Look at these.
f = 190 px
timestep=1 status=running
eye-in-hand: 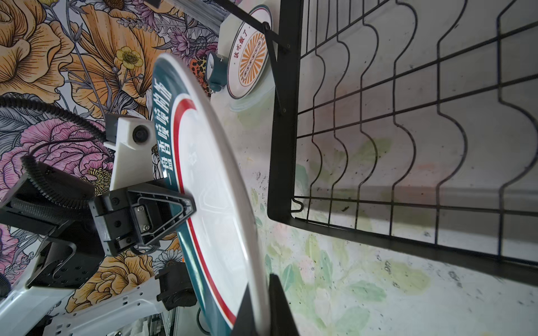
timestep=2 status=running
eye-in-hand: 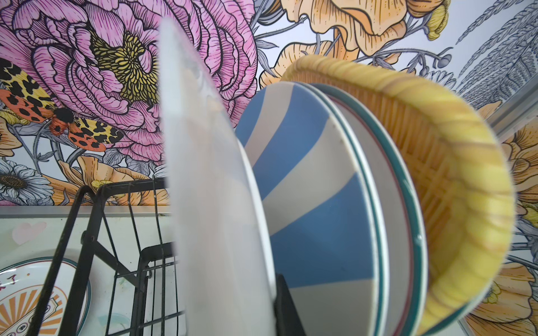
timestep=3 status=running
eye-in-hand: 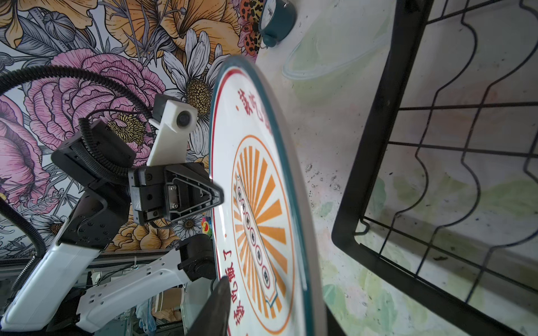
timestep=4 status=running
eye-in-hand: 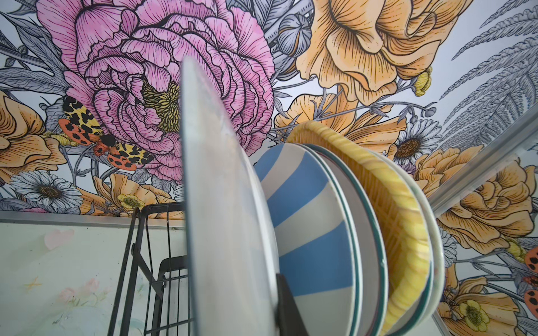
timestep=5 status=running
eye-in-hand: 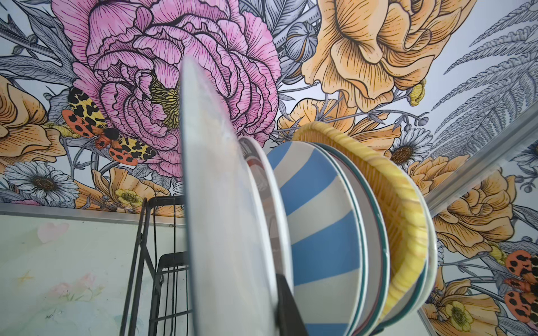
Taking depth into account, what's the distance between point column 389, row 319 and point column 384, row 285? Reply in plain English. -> Around 6.2 cm, point to point.
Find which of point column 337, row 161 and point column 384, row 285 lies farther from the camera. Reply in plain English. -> Looks like point column 337, row 161.
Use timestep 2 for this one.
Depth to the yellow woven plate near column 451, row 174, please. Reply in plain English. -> That's 6.8 cm.
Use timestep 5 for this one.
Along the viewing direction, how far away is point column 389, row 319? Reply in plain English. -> It's 16.6 cm away.
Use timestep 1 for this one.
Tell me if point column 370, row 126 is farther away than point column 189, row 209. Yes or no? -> Yes.
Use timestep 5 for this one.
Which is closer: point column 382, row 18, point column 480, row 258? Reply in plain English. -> Point column 382, row 18 is closer to the camera.
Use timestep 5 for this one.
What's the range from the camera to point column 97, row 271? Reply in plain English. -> Close to 39.0 cm.
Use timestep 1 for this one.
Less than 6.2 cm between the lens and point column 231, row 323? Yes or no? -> No.
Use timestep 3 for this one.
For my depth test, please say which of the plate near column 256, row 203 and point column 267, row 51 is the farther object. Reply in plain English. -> Point column 267, row 51 is deeper.
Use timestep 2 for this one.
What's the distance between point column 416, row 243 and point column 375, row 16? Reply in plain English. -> Around 32.0 cm.
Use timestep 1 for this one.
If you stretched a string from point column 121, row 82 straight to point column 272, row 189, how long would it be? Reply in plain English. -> Close to 61.3 cm.
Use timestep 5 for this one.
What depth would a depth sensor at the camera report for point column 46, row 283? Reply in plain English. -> The depth is 35.5 cm.
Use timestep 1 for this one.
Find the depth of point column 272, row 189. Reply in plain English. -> It's about 28.1 cm away.
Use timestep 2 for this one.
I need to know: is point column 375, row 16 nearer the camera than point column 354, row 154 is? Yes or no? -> No.
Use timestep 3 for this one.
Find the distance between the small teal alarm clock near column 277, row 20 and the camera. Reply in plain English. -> About 42.7 cm from the camera.
